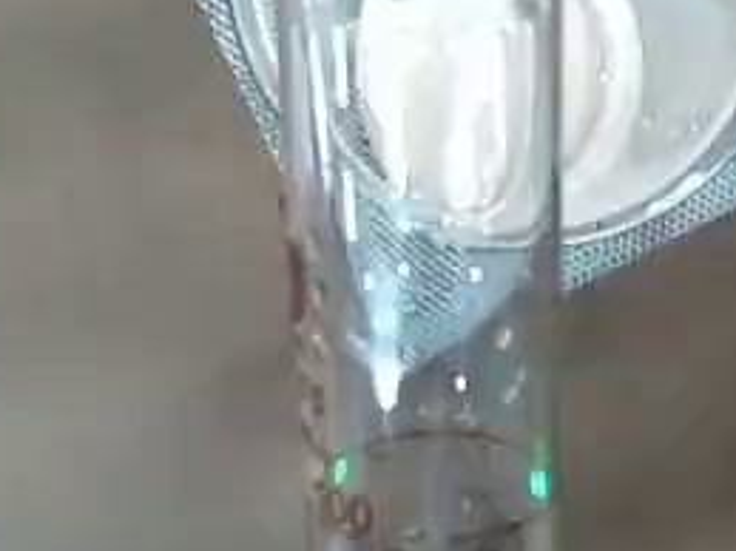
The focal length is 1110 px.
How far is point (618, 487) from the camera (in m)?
0.430
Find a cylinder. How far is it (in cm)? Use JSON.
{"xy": [421, 61], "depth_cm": 12.0}
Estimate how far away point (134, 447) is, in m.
0.408
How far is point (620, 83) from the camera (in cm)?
28.2
